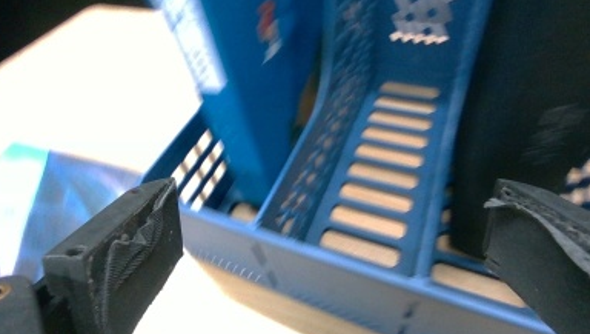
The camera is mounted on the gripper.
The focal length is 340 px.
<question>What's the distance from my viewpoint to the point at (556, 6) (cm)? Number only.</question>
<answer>12.5</answer>
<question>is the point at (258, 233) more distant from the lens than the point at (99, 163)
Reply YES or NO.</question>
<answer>NO</answer>
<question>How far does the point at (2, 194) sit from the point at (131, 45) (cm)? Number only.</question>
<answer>29.8</answer>
